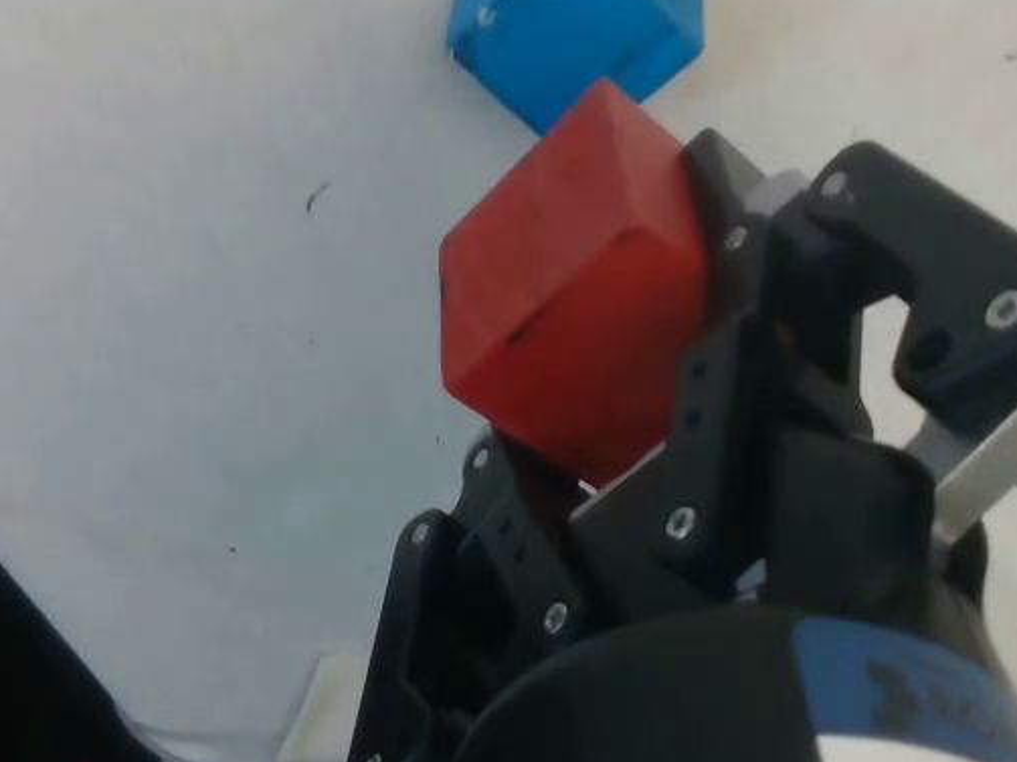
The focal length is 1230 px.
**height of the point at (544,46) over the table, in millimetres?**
About 52 millimeters

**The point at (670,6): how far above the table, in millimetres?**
About 46 millimeters

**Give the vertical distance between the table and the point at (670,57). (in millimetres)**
About 51 millimeters

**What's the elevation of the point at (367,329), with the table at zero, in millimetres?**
About 0 millimeters

